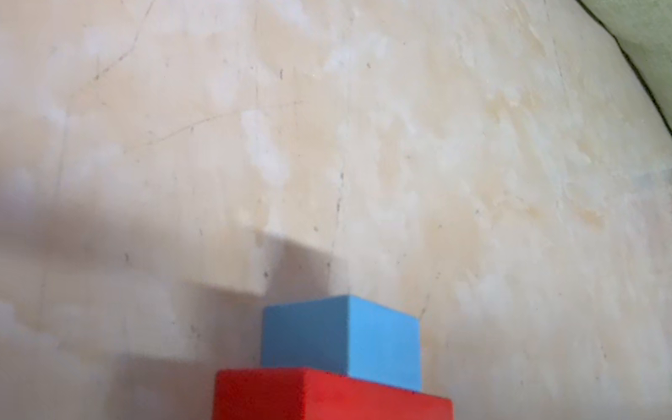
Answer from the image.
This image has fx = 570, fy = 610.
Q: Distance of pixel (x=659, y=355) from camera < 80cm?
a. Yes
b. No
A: a
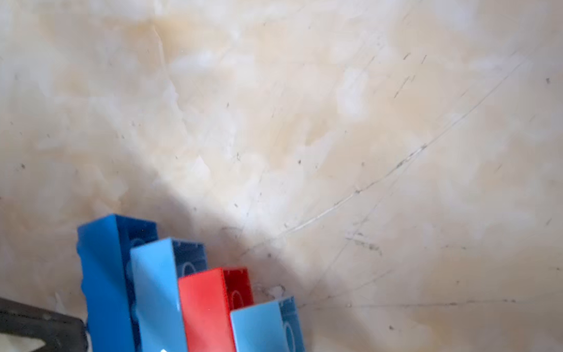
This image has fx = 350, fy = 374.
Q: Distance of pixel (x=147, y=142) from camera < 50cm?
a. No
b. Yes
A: b
